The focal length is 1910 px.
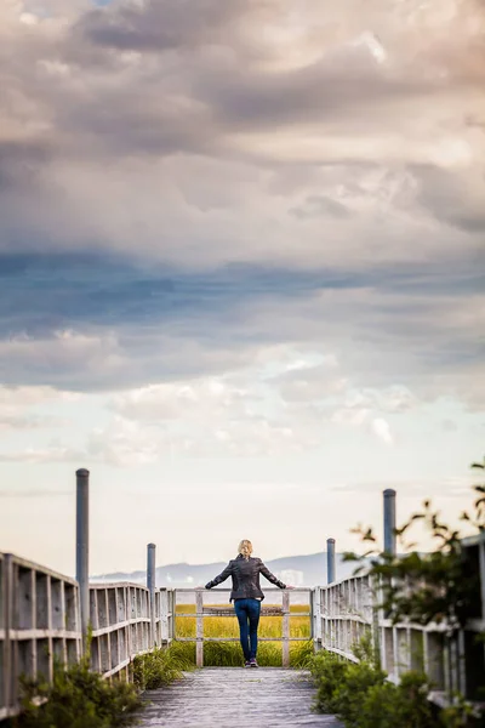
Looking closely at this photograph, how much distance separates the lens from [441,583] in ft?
38.9

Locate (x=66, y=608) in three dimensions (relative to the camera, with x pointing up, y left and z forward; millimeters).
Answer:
(-2174, 1570, 16987)

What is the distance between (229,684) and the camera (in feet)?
88.9

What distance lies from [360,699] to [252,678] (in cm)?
1267

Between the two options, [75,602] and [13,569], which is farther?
[75,602]

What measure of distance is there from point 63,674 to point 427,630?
3.20 metres

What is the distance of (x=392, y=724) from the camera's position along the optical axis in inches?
544

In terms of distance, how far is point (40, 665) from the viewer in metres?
14.7

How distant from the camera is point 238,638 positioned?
3580cm

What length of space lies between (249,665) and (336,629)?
6878 millimetres

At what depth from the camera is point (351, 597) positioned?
2218 cm

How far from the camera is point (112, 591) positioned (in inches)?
866

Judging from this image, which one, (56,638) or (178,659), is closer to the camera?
(56,638)

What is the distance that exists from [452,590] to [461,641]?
0.50 meters

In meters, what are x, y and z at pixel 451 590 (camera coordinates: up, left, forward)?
(-1.38, -1.28, 11.66)

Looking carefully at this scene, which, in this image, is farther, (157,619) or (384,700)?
(157,619)

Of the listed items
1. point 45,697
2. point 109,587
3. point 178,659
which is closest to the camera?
point 45,697

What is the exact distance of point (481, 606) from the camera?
449 inches

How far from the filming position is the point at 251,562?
3217 cm

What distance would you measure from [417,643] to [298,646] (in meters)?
22.9

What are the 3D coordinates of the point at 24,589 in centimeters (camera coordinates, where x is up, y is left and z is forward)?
(-161, 155, 1363)

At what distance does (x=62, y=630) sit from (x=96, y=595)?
11.4 feet

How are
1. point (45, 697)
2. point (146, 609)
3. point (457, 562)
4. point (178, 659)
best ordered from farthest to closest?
point (178, 659) > point (146, 609) > point (45, 697) > point (457, 562)
